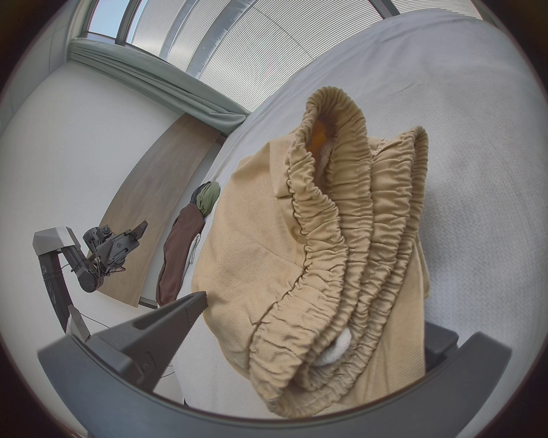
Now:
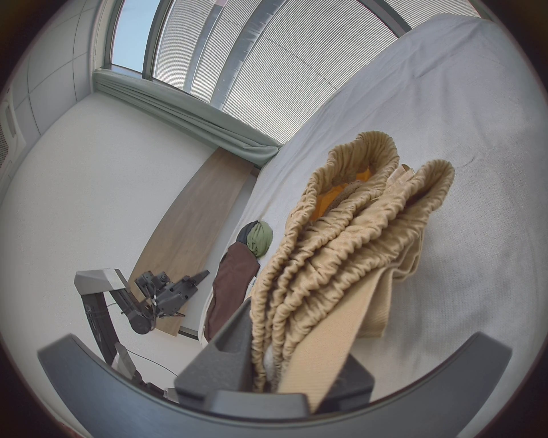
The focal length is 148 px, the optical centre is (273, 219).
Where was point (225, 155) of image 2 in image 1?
[191, 122]
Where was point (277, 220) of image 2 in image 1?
[226, 178]
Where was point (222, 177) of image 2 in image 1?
[186, 144]
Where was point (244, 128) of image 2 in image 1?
[212, 94]
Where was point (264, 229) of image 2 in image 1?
[212, 187]
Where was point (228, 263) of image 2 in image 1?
[178, 224]
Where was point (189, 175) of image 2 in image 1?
[152, 141]
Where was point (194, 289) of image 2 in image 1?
[136, 243]
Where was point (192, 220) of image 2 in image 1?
[152, 187]
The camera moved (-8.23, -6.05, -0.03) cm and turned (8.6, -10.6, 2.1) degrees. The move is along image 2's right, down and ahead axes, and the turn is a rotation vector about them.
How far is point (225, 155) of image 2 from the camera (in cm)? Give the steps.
Match in image 1: (191, 122)
Lens distortion: too large to triangulate
Depth ≈ 127.6 cm
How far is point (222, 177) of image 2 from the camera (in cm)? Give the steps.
Match in image 1: (186, 144)
Lens distortion: too large to triangulate
Depth ≈ 118.2 cm
